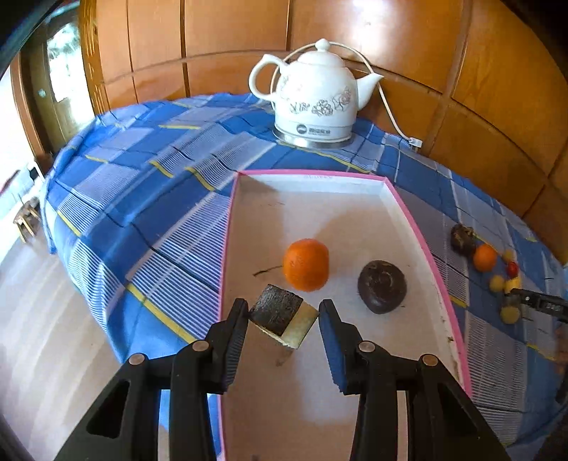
Operator: Suppose we store range-from-camera for the dark round fruit near (x=381, y=284) and the white teapot. Which gets the minimum of the two ranges, the dark round fruit near (x=381, y=284) or the white teapot?
Robot: the dark round fruit
Operator: A curtain is raised over the photo from its bottom edge. Which of the dark round fruit near (x=381, y=284) or the white teapot gets covered first?
Robot: the dark round fruit
